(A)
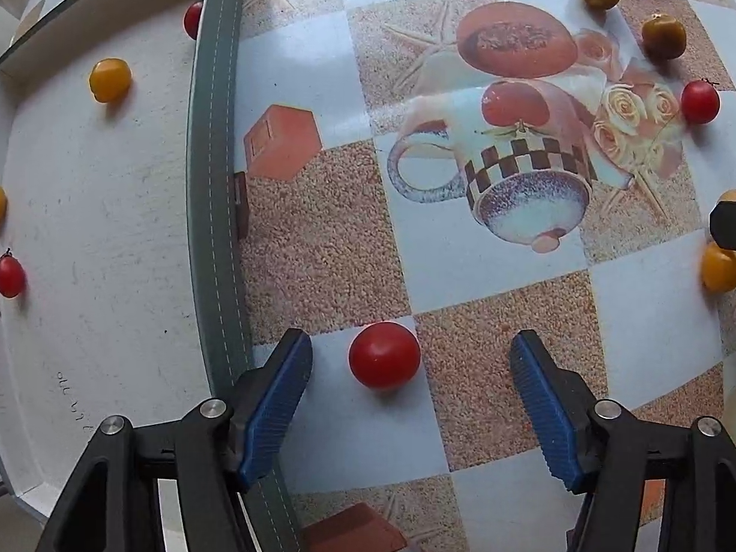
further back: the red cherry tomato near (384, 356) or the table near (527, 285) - the table
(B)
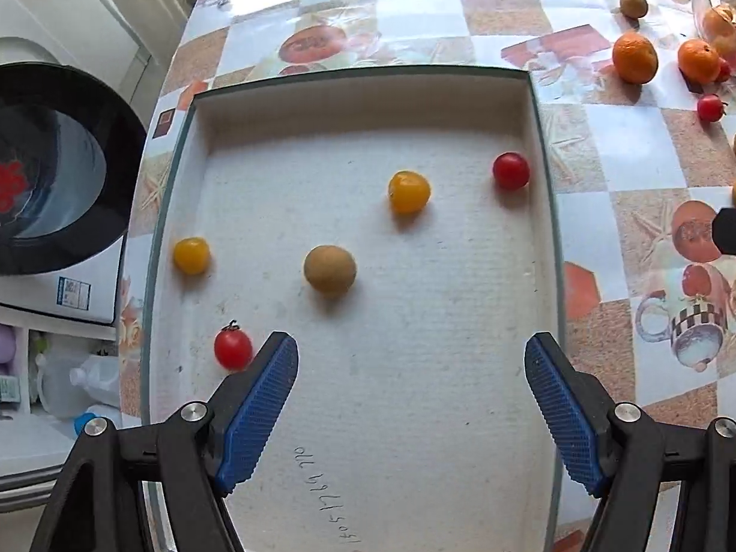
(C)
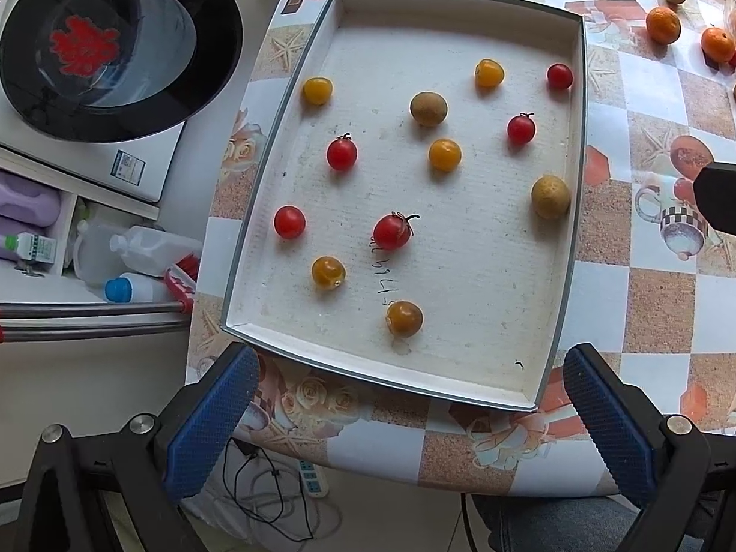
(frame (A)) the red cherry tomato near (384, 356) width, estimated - 2.1 cm
